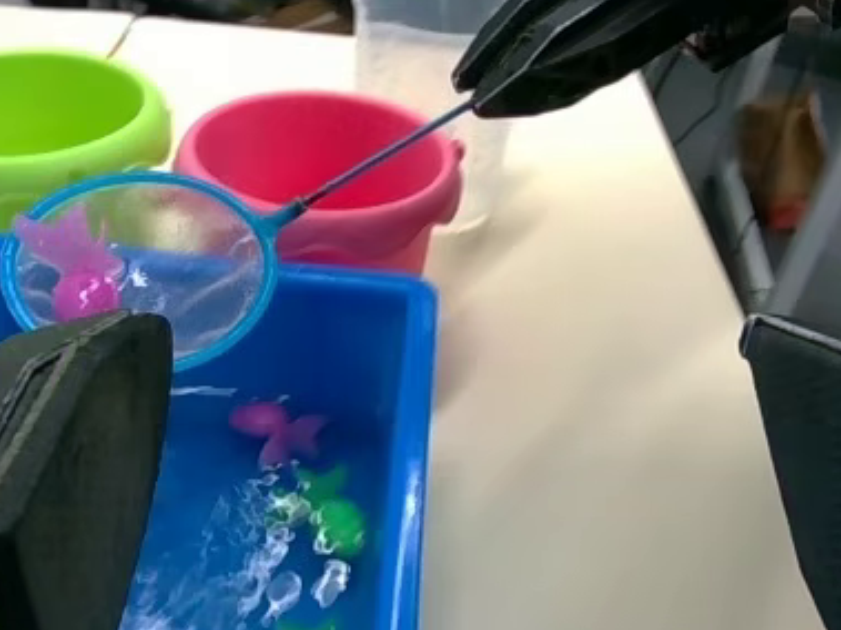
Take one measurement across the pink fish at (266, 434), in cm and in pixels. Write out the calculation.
Real size ≈ 3.1 cm
Endpoints: (232, 424), (315, 448)
Size in pixels = √((315 - 232)² + (448 - 424)²) = 86 px
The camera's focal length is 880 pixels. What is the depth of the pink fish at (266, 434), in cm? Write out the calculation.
Distance from the camera = focal length · real size / size in pixels = 880 · 3.1 / 86 = 31.7 cm
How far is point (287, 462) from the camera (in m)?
0.296
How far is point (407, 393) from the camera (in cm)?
24.2
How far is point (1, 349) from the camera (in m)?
0.073
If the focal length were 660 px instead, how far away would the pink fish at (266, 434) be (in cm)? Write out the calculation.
Distance from the camera = focal length · real size / size in pixels = 660 · 3.1 / 86 = 23.8 cm
